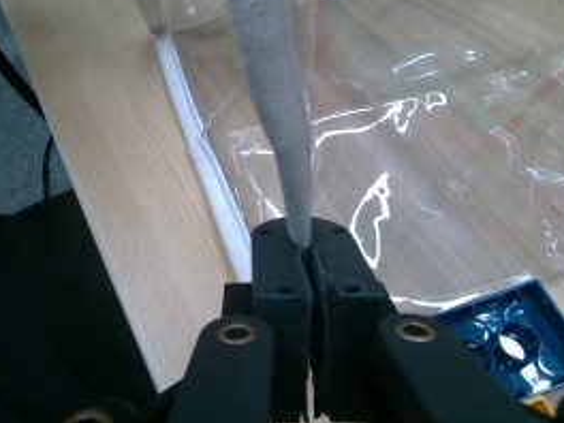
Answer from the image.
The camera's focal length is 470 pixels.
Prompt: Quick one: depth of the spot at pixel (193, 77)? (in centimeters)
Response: 23.7cm

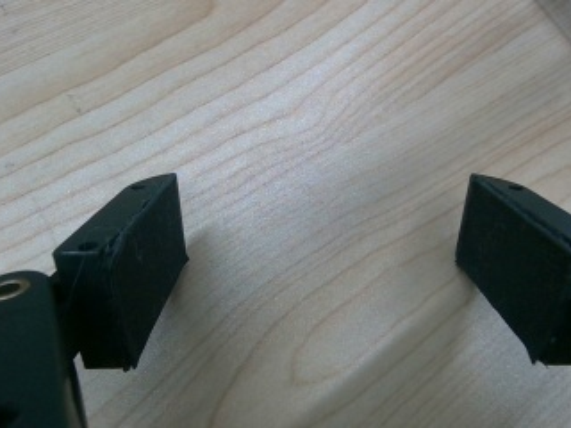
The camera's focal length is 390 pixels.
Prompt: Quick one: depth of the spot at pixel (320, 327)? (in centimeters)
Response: 9.5cm

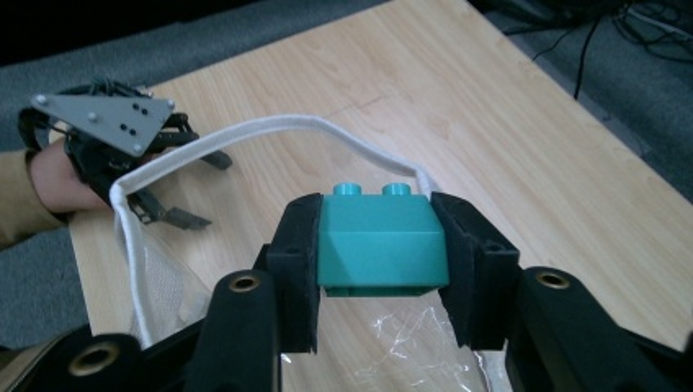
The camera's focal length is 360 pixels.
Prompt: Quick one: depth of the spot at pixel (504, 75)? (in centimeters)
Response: 46.9cm

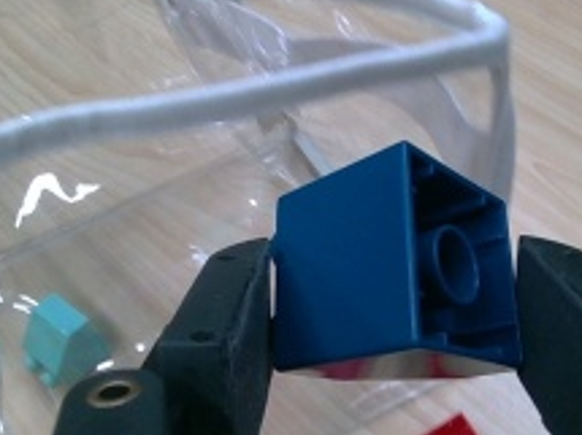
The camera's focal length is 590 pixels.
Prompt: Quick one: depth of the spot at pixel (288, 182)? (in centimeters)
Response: 38.5cm

